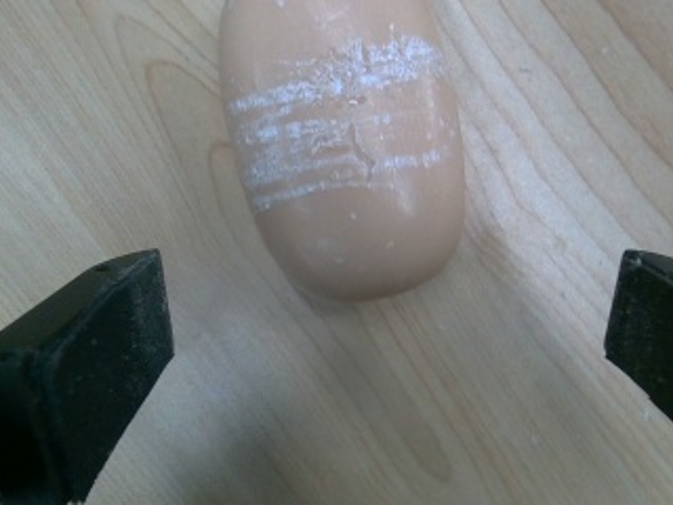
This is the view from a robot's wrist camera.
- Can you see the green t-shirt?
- No
